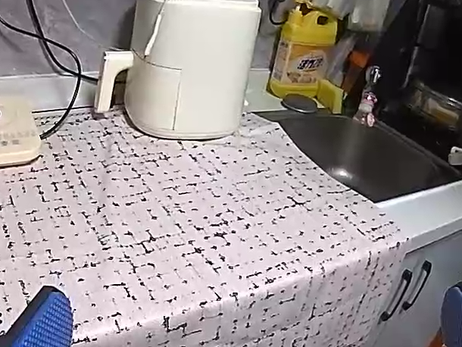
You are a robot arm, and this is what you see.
The longest measurement of the yellow detergent bottle is around 217 millimetres.
In terms of distance to the camera, between the handle at (117, 61) and the yellow detergent bottle the larger belongs to the yellow detergent bottle.
